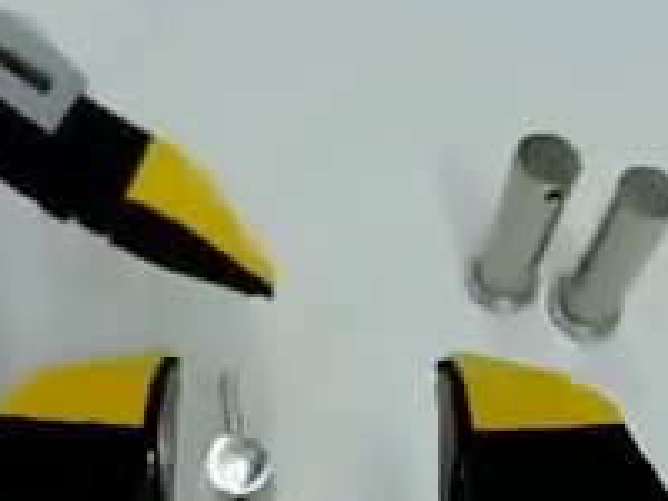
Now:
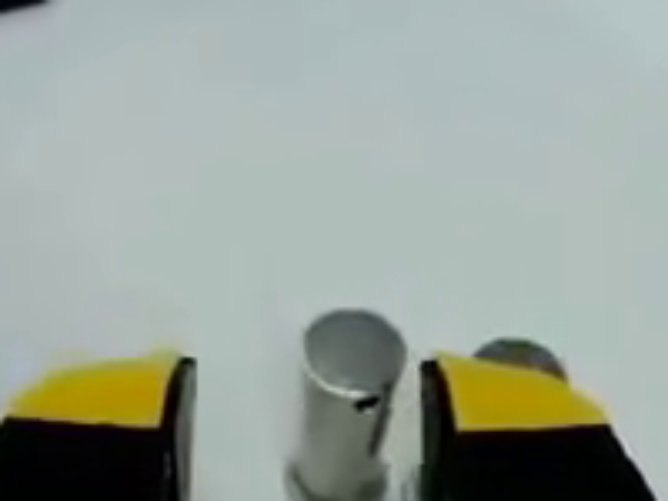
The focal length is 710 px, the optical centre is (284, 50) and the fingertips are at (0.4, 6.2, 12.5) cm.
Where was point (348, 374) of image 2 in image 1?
[544, 171]
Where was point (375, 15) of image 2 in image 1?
out of view
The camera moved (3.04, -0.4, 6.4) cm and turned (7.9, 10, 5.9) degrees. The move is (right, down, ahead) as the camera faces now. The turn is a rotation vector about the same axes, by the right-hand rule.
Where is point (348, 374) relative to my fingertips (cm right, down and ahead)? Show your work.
In image 1: (544, 171)
Lens distortion: too large to triangulate
Depth by eye ≈ 11.5 cm
Right of the camera ≈ 1.1 cm
Down from the camera ≈ 5.7 cm
From the fingertips = (right, down, depth) − fingertips = (1.1, 5.7, 11.5) − (0.4, 6.2, 12.5) = (0.7, -0.5, -1.0) cm
Is that point where the fingertips would close? yes
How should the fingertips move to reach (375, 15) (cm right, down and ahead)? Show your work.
In image 1: out of view, so can't triangulate
Depth by eye ≈ 34.7 cm
Right of the camera = (x − centre x) × depth / focal length = (375 − 284) × 34.7 / 710 = 4.4 cm
Down from the camera = (y − centre y) × depth / focal length = (15 − 50) × 34.7 / 710 = -1.7 cm
From the fingertips = (right, down, depth) − fingertips = (4.4, -1.7, 34.7) − (0.4, 6.2, 12.5) = (4.0, -7.9, 22.2) cm
Is that point where the fingertips would close? no
